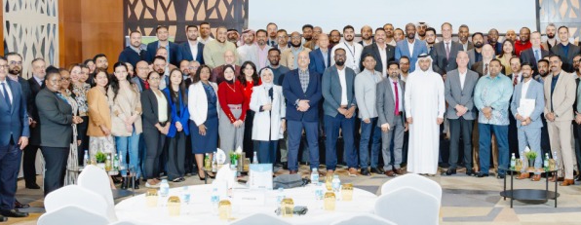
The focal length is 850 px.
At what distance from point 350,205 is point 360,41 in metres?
8.92

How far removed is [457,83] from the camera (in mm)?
10278

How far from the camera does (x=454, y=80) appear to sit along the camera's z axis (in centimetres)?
1030

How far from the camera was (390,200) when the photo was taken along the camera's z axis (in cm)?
468

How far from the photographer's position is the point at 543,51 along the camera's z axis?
10964 millimetres

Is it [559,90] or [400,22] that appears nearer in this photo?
[559,90]

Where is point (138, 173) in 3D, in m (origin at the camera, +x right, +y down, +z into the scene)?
(-1.75, 0.71, 10.28)

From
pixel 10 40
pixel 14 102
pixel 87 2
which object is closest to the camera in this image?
pixel 14 102

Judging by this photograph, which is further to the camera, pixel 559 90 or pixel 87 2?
pixel 87 2

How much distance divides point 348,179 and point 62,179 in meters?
3.30

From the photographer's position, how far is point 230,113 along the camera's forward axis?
34.1 ft

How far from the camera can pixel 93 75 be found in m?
10.2

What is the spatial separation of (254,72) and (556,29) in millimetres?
5481

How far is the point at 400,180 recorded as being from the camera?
5378mm

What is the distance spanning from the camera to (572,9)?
1336 centimetres

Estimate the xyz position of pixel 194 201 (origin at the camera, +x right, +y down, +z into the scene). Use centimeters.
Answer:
(-61, 57, 565)

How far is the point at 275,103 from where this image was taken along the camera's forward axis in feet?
34.1

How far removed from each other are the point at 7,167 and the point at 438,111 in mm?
4855

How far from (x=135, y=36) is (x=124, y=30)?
269 centimetres

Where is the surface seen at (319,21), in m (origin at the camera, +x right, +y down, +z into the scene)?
(0.47, -1.48, 13.82)

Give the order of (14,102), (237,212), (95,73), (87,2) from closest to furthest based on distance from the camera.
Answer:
(237,212) → (14,102) → (95,73) → (87,2)

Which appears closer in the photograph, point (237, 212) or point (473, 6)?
point (237, 212)

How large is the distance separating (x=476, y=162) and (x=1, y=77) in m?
5.71
